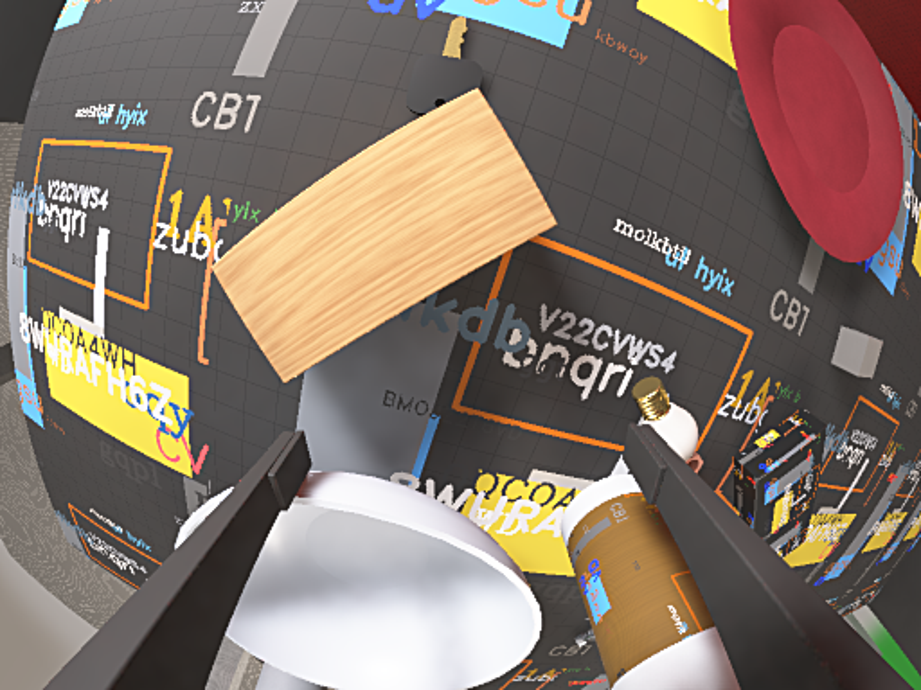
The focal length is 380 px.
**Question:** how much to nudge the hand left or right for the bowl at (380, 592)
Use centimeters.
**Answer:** It comes to 5.0 centimeters to the left.

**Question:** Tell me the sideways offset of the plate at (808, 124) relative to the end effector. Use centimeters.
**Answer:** Approximately 18.0 centimeters to the right.

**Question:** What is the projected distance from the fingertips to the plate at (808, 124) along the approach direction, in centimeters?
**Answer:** 4.7 centimeters forward.

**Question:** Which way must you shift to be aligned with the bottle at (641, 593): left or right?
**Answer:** Hmm, right.

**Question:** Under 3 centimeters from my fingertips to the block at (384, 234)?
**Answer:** No.

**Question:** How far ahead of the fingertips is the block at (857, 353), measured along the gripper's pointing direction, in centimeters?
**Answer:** 3.1 centimeters from the fingertips.

